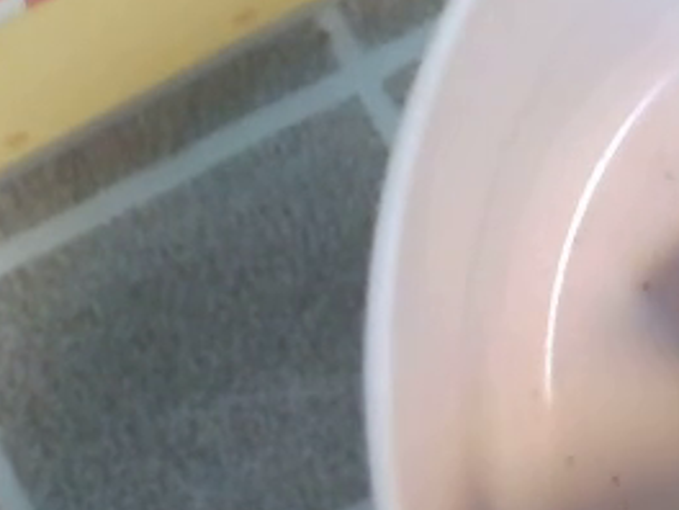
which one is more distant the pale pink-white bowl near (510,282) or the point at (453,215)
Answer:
the pale pink-white bowl near (510,282)
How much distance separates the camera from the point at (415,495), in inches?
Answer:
4.4 inches
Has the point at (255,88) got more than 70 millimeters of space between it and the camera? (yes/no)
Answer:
yes
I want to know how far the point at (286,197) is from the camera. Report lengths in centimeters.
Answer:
15.7 centimeters
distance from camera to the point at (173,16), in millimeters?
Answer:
156 millimeters
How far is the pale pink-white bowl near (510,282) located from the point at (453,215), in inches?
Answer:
0.9 inches
